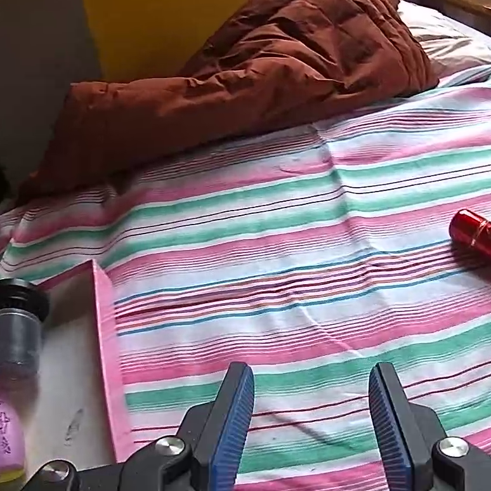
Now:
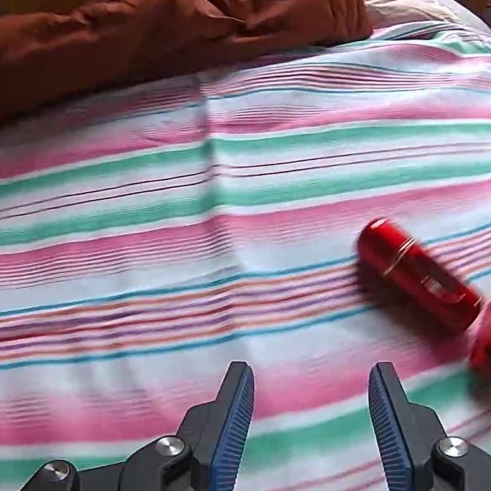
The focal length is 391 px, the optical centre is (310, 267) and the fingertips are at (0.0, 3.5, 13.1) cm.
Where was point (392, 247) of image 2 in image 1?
[473, 226]
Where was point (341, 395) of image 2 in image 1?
[449, 324]
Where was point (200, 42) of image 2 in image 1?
[311, 99]
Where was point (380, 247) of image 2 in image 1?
[466, 228]
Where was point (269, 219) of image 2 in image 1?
[387, 219]
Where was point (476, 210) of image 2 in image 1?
out of view
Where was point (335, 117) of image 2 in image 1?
[422, 149]
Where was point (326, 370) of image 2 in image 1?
[437, 309]
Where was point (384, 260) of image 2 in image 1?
[470, 236]
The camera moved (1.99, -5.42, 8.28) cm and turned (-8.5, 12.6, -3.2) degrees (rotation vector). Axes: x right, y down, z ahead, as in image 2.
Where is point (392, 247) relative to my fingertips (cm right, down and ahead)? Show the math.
Same point in image 1: (473, 226)
Lens distortion: large, but it has little effect on this depth
Without the rotation = (473, 226) rotated by (8.5, -12.6, 3.2) degrees = (385, 177)
Parallax in y = 177 - 247 = -70 px
Pixels from centre = 177 - 267 = -90 px
Depth = (focal length * move down - pixels from centre * move ahead) / parallax = (391 * (-5.42) - (-90) * 8.28) / (-70) = (-2119.22 - (-745.2)) / (-70) = -1374.02 / (-70) = 19.6 cm
Right of the camera = (x - centre x) * depth / focal length = (392 - 310) * 19.6 / 391 = 4.1 cm
Down from the camera = (y - centre y) * depth / focal length = (247 - 267) * 19.6 / 391 = -1.0 cm
From the fingertips = (right, down, depth) - fingertips = (4.1, -1.0, 19.6) - (0.0, 3.5, 13.1) = (4.1, -4.5, 6.5) cm
Between the fingers? no
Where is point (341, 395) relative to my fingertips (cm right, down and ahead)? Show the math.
Same point in image 1: (449, 324)
Lens distortion: small
Without the rotation = (449, 324) rotated by (8.5, -12.6, 3.2) degrees = (355, 269)
Parallax in y = 269 - 395 = -126 px
Pixels from centre = 269 - 267 = 2 px
Depth = (focal length * move down - pixels from centre * move ahead) / parallax = (391 * (-5.42) - 2 * 8.28) / (-126) = (-2119.22 - 16.56) / (-126) = -2135.78 / (-126) = 17.0 cm
Right of the camera: about 1.4 cm
Down from the camera: about 5.8 cm
From the fingertips = (right, down, depth) - fingertips = (1.4, 5.8, 17.0) - (0.0, 3.5, 13.1) = (1.4, 2.3, 3.9) cm
Between the fingers? no
